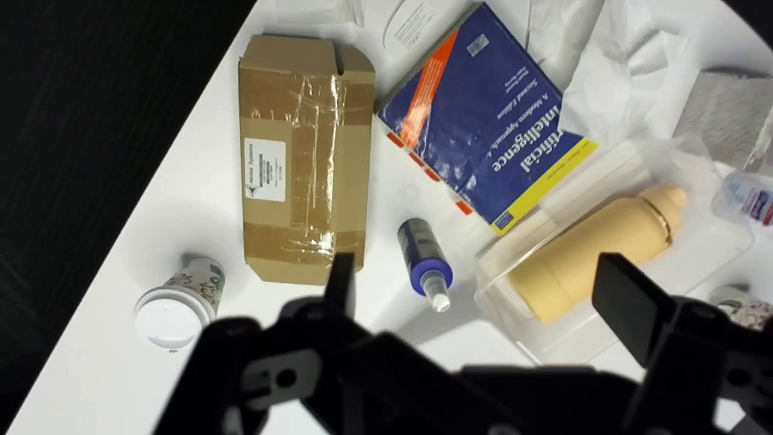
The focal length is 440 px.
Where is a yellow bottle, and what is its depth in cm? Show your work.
Location: (631, 228)
Edges: (523, 298), (686, 197)
Apparent size = √((686 - 523)² + (298 - 197)²) = 192 px
Physical size ≈ 26.2 cm
Depth = focal length · physical size / apparent size = 440 · 26.2 / 192 = 60.0 cm
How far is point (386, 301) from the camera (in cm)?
68.4
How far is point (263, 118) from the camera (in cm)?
51.4
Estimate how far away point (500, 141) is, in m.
0.57
